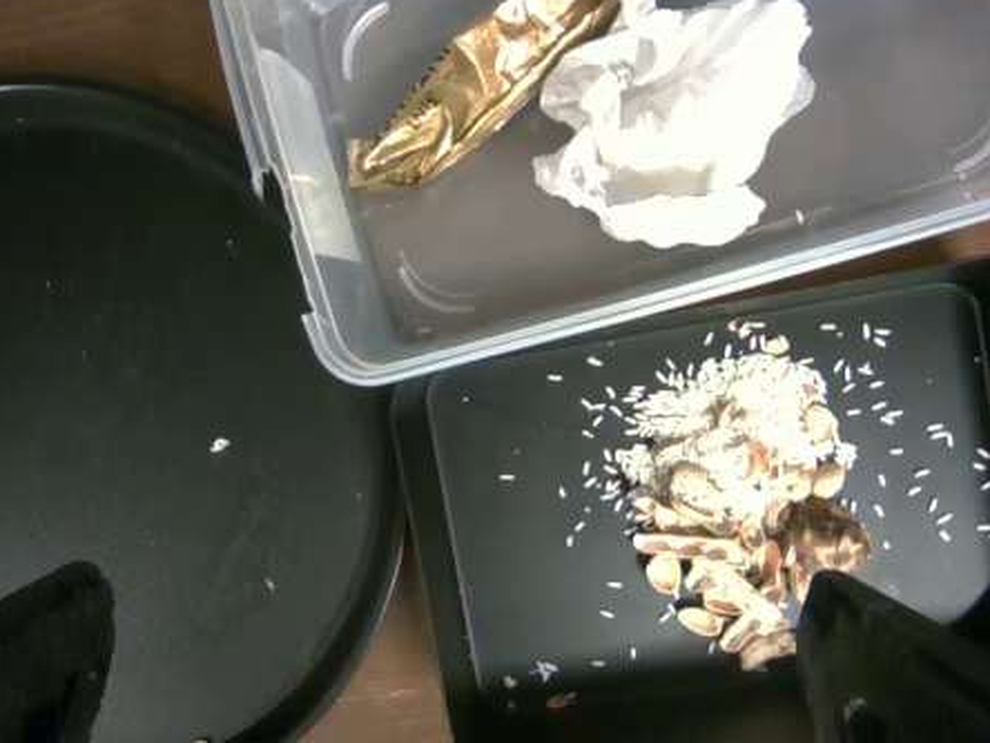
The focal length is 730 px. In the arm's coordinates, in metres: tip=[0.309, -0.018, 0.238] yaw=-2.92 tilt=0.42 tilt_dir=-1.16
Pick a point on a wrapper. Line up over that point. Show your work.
Wrapper: at (480, 76)
Where the gripper would land: (498, 406)
Gap right in the picture ≈ -0.008 m
Gap up in the picture ≈ 0.143 m
Picture right, in the arm's axes = (cos(yaw), sin(yaw)) = (cos(-2.92), sin(-2.92)) = (-0.976, -0.220)
Picture up, in the arm's axes = (-sin(yaw), cos(yaw)) = (0.220, -0.976)
Move = gap right · picture right + gap up · picture up = -0.008 · (-0.976, -0.220) + 0.143 · (0.220, -0.976) = (0.039, -0.138) m
Target = tip + move = (0.309, -0.018) + (0.039, -0.138) = (0.348, -0.156) m
Length of the move = √(0.039² + (-0.138)²) = 0.143 m
Lined up before moving (within 0.02 m)? 0.143 ≥ 0.02, so no
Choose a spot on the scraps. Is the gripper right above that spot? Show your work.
Scraps: at (739, 496)
Where the gripper would land: (498, 406)
Gap right in the picture ≈ 0.105 m
Gap up in the picture ≈ -0.037 m
Picture right, in the arm's axes = (cos(yaw), sin(yaw)) = (cos(-2.92), sin(-2.92)) = (-0.976, -0.220)
Picture up, in the arm's axes = (-sin(yaw), cos(yaw)) = (0.220, -0.976)
Move = gap right · picture right + gap up · picture up = 0.105 · (-0.976, -0.220) + (-0.037) · (0.220, -0.976) = (-0.111, 0.013) m
Target = tip + move = (0.309, -0.018) + (-0.111, 0.013) = (0.198, -0.005) m
Length of the move = √((-0.111)² + 0.013²) = 0.112 m
Lined up (within 0.02 m)? 0.112 ≥ 0.02, so no
